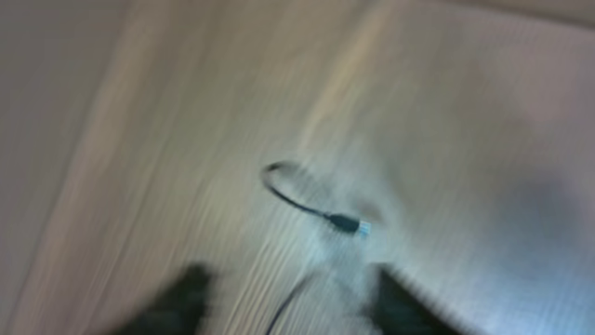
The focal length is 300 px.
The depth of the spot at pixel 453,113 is 35 cm.
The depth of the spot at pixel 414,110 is 36 cm.
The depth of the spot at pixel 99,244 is 48 cm.
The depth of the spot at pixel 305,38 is 41 cm.
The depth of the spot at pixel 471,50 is 35 cm.
